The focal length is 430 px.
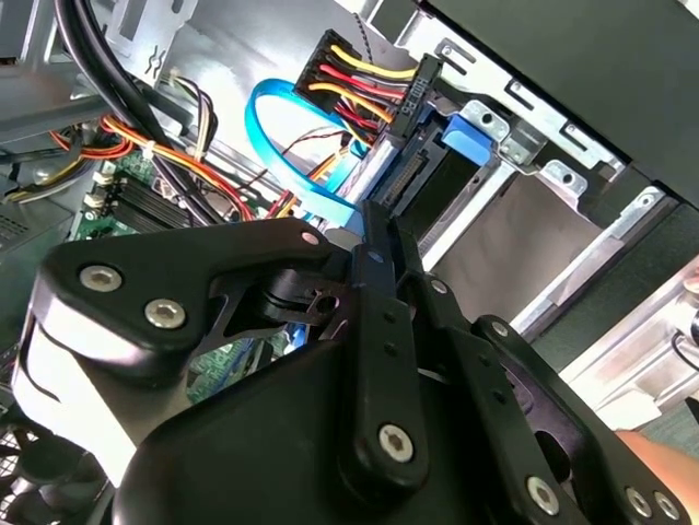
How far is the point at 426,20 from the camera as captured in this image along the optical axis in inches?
4.80

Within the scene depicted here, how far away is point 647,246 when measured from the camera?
14.2 centimetres

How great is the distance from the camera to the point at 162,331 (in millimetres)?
68

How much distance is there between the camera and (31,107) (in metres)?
0.207

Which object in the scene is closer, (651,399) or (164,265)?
(164,265)

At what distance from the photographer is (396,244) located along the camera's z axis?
13.8cm

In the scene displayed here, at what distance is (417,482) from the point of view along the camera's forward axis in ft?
0.201

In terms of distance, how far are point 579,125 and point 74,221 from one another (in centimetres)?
35.7

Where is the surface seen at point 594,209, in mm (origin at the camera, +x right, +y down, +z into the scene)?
(83, -18, 145)

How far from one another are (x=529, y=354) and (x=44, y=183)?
1.098ft

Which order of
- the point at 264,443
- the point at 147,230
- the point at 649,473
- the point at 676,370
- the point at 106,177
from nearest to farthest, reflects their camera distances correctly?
1. the point at 264,443
2. the point at 649,473
3. the point at 106,177
4. the point at 147,230
5. the point at 676,370

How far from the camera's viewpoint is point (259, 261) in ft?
0.314

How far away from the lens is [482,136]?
0.144m

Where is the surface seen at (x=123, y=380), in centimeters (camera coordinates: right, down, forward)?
(-3.6, 1.9, 6.9)

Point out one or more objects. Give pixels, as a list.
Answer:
- blue data cable [287, 164]

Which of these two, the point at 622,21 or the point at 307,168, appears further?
the point at 307,168

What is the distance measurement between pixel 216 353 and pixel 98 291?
330mm

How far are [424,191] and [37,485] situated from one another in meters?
0.334
